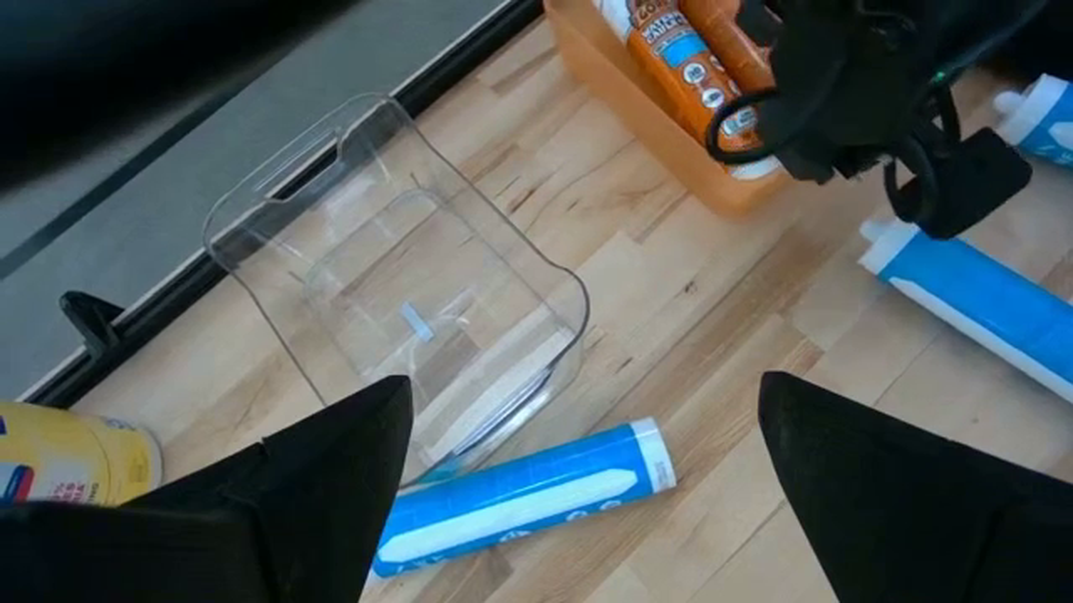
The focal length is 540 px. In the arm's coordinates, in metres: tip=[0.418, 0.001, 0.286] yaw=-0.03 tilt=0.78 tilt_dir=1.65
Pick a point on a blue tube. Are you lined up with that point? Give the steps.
Blue tube: pixel (482, 510)
Where the gripper would land, going straight down: (599, 502)
Error right in the image: about -0.073 m
Error up in the image: about -0.004 m
Image right, in the arm's axes = (cos(yaw), sin(yaw)) = (cos(-0.03), sin(-0.03)) = (1.000, -0.030)
Image up, in the arm's axes = (-sin(yaw), cos(yaw)) = (0.030, 1.000)
Move = error right * image right + error up * image up = -0.073 * (1.000, -0.030) + (-0.004) * (0.030, 1.000) = (-0.073, -0.002) m
Target = tip + move = (0.418, 0.001) + (-0.073, -0.002) = (0.345, -0.001) m
Length of the move = sqrt((-0.073)^2 + (-0.002)^2) = 0.073 m
Lined up (within 0.02 m)? 0.073 >= 0.02, so no
